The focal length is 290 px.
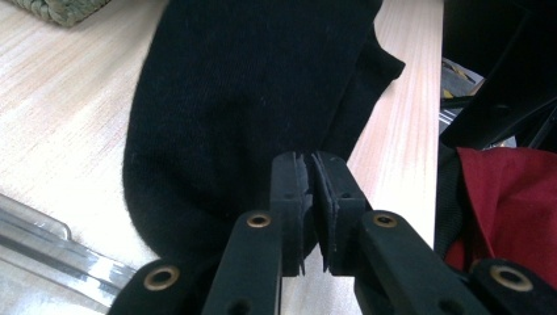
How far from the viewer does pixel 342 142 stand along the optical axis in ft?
0.491

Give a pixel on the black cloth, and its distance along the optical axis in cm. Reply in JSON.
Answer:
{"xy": [243, 99], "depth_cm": 12.0}

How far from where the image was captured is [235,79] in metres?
0.118

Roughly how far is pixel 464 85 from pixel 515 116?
124.2 centimetres

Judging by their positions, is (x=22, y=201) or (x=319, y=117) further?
(x=319, y=117)

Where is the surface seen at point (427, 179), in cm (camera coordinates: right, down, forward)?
(8.4, 1.2, 16.0)

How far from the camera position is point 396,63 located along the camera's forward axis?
189mm

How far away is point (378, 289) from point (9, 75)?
152 millimetres

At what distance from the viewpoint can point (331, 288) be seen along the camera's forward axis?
0.115 m

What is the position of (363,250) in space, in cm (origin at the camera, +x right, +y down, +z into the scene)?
(2.0, 2.2, 6.7)

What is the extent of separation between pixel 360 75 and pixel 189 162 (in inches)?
4.93

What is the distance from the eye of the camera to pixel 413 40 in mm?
227

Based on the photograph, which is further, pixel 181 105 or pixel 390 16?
pixel 390 16

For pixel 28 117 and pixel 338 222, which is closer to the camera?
pixel 338 222

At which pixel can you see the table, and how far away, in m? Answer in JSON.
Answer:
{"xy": [59, 112], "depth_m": 0.113}

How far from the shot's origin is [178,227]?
9.0 centimetres

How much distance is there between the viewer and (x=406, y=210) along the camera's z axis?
0.477 ft

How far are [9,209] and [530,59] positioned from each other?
45.3cm

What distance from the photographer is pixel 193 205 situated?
93mm
